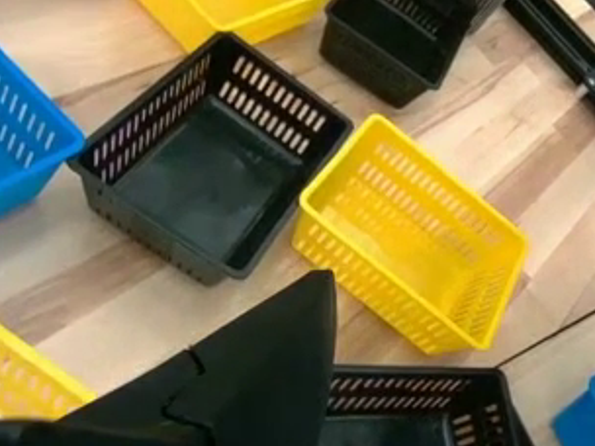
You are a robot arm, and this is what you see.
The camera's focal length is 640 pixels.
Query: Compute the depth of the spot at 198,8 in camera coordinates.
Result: 17.6 inches
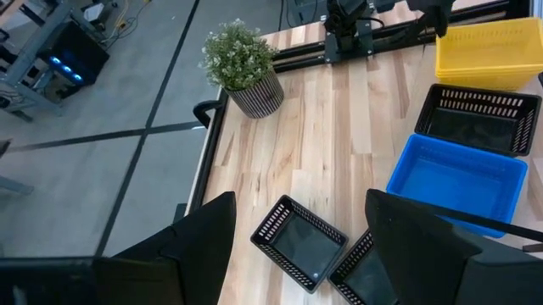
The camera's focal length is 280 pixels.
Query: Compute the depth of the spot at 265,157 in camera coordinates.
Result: 26.8 inches
